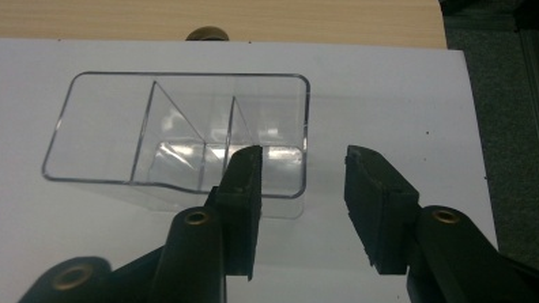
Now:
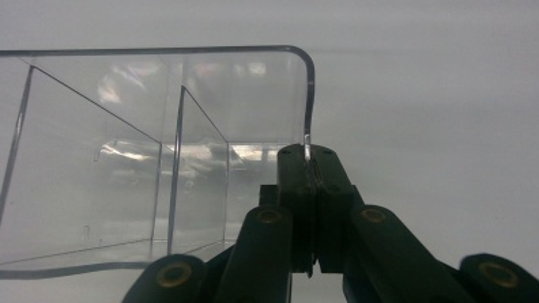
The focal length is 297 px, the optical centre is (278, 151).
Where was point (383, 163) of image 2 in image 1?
[131, 221]
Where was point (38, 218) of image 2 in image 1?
out of view
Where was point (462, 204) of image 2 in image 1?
hidden
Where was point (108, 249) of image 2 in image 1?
out of view
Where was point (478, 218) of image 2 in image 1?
hidden
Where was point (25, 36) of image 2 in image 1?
out of view
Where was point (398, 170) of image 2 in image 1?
[141, 226]
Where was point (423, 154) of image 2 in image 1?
[161, 214]
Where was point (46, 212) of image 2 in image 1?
out of view
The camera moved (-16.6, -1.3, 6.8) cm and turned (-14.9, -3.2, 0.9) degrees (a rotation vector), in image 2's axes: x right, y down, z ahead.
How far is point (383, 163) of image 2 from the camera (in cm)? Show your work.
In image 1: (131, 221)
Lens distortion: small
With the camera's turn undone = (131, 221) rotated by (14.9, 3.2, -0.9) degrees = (155, 144)
Shift in x = 155 - 383 = -228 px
Pixels from centre = 155 - 278 = -123 px
Depth = (focal length * move right - pixels from centre * move ahead) / shift = (297 * (-16.6) - (-123) * 6.8) / (-228) = (-4930.2 - (-836.4)) / (-228) = -4093.8 / (-228) = 18.0 cm
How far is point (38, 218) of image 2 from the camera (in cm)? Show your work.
In image 1: out of view, so can't triangulate
Depth by eye ~ 19.1 cm
